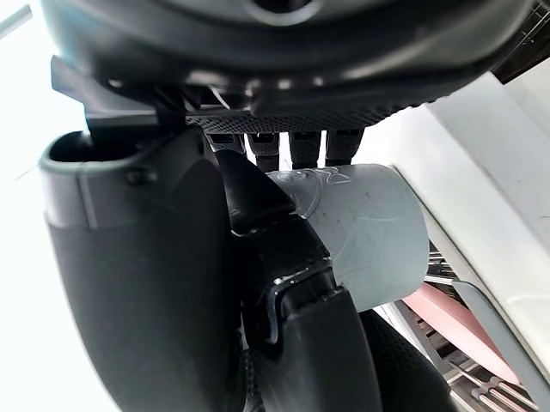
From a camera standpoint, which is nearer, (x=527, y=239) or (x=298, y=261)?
(x=298, y=261)

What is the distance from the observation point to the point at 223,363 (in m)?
0.06

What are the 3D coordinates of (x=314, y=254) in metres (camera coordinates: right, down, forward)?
(0.008, 0.011, 0.062)

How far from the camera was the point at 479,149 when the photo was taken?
0.14 meters

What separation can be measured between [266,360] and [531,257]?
15.3 cm

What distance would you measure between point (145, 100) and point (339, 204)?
0.220 ft

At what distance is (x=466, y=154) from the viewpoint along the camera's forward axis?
14.0 centimetres

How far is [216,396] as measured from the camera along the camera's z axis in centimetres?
6.2

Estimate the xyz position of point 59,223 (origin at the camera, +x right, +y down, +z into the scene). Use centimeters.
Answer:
(-3.6, 0.2, 4.2)

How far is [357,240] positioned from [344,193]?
1.8 centimetres

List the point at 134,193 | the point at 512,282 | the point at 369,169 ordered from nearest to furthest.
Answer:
the point at 134,193, the point at 369,169, the point at 512,282

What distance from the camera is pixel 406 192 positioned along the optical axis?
10.0cm

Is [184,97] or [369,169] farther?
[369,169]

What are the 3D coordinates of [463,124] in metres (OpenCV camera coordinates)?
(0.098, -0.045, 0.138)

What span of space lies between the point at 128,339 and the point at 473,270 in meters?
0.23

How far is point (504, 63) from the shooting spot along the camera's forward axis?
0.20 metres

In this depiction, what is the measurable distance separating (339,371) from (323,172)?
0.220 feet

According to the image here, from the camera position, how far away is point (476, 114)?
0.449 ft

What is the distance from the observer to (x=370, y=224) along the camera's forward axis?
3.57 inches

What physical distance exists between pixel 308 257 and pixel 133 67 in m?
0.05

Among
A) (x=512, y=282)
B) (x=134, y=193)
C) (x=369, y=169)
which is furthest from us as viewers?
(x=512, y=282)

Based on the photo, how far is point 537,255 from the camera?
0.13 metres

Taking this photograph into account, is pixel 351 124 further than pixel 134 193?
Yes
